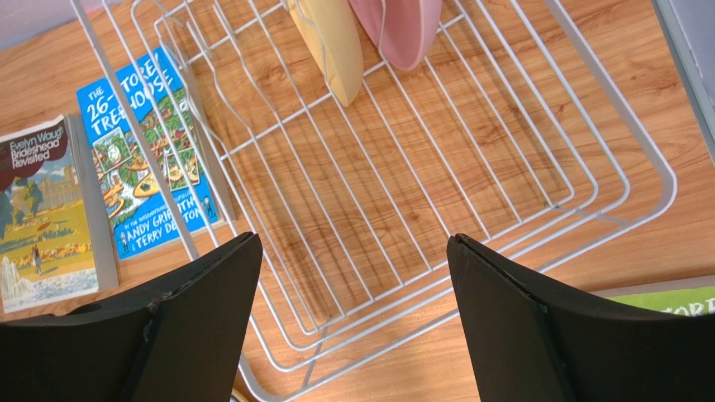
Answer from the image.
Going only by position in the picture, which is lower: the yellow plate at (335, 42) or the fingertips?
In the picture, the fingertips appear lower than the yellow plate at (335, 42).
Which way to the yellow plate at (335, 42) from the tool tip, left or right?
Hmm, left.
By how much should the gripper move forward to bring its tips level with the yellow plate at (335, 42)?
The yellow plate at (335, 42) is 133 millimeters ahead.
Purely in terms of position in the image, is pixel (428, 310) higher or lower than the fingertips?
Pixel (428, 310) is lower in the image.
